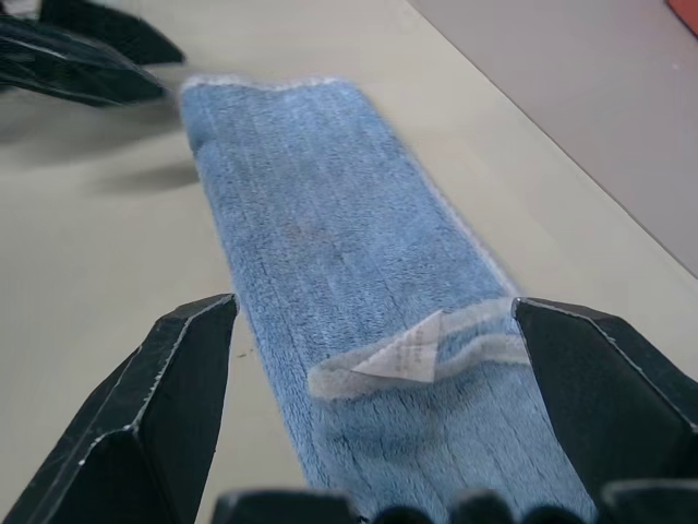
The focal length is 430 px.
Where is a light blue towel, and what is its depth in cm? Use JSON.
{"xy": [317, 241], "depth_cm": 21.1}
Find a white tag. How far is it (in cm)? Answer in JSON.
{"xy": [404, 352], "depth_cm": 18.1}
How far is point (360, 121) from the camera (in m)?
0.263
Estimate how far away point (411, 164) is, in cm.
24.8
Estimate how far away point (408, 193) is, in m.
0.235
